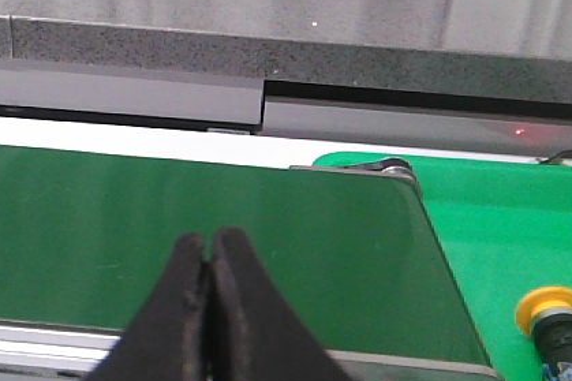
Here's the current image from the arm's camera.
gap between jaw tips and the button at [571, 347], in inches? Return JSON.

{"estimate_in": 11.7}

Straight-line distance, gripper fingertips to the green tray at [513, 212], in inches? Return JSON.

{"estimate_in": 17.7}

